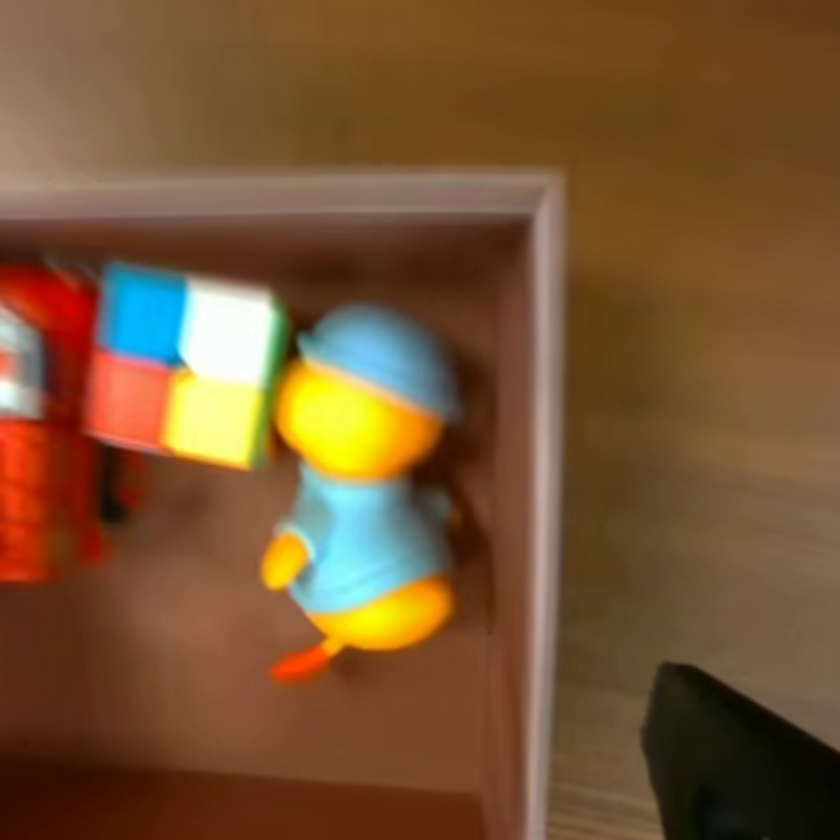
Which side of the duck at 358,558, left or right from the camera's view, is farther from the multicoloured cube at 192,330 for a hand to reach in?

Right.

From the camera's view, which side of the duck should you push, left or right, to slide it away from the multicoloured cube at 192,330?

Left.

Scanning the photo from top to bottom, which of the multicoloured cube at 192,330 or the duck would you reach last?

The duck.

